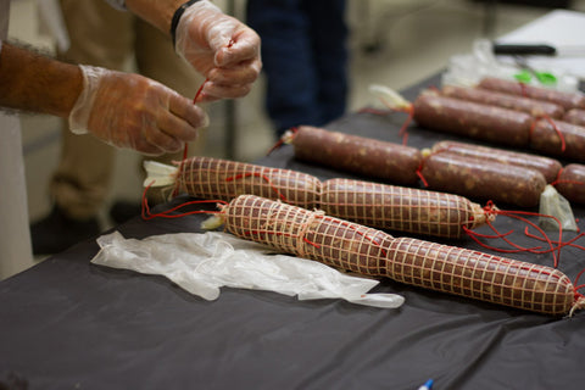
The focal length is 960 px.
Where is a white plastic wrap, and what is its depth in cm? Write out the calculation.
Location: (235, 268)
Edges: (99, 244), (404, 300)
Span in pixels = sqrt((404 - 99)^2 + (300 - 244)^2) = 310 px
Actual span: about 35.1 cm
Depth = focal length * actual span / span in pixels = 960 * 35.1 / 310 = 108.7 cm
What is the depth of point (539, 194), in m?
1.210
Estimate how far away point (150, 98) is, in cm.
113.7
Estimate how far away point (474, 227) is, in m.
1.149
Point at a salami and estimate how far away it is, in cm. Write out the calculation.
Location: (326, 196)
Edges: (145, 165), (491, 218)
Span in pixels = sqrt((491 - 145)^2 + (218 - 165)^2) = 350 px
Actual span: about 42.9 cm
Depth = focal length * actual span / span in pixels = 960 * 42.9 / 350 = 117.7 cm
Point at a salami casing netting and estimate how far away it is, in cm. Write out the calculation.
Location: (401, 256)
Edges: (223, 212), (581, 302)
Span in pixels = sqrt((581 - 223)^2 + (302 - 212)^2) = 369 px
Actual span: about 40.9 cm
Depth = focal length * actual span / span in pixels = 960 * 40.9 / 369 = 106.4 cm
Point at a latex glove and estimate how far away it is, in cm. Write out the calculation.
Location: (134, 112)
Edges: (78, 98), (206, 124)
Span in pixels = sqrt((206 - 78)^2 + (124 - 98)^2) = 131 px
Actual span: about 15.6 cm
Depth = focal length * actual span / span in pixels = 960 * 15.6 / 131 = 114.3 cm
